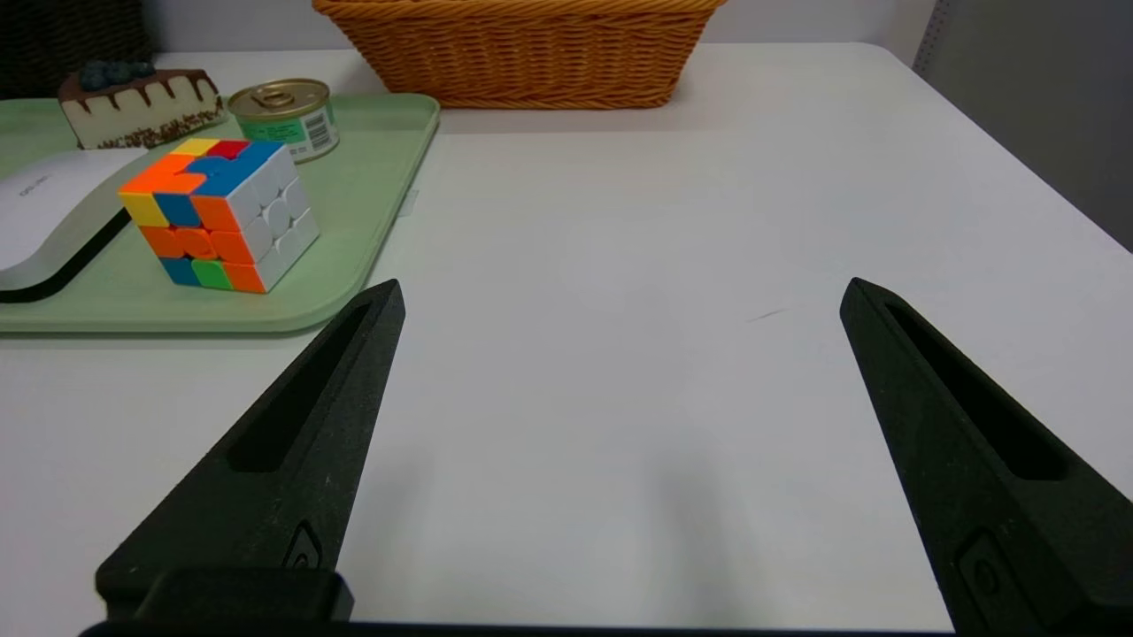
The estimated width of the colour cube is 0.077 metres.
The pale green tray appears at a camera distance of 0.284 metres.
